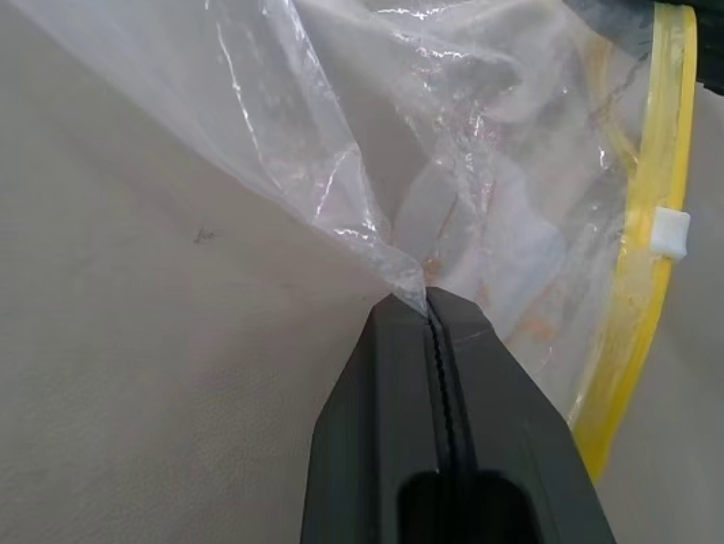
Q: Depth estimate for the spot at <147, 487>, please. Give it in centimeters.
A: It's about 8.5 cm away.
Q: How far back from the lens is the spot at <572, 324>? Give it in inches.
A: Approximately 4.2 in.
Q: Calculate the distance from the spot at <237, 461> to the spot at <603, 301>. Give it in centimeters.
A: roughly 7.3 cm
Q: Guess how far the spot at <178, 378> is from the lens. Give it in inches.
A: Depth: 3.6 in.
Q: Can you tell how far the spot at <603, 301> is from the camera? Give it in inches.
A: Close to 4.1 in.
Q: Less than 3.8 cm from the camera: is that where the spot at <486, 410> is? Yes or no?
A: No.
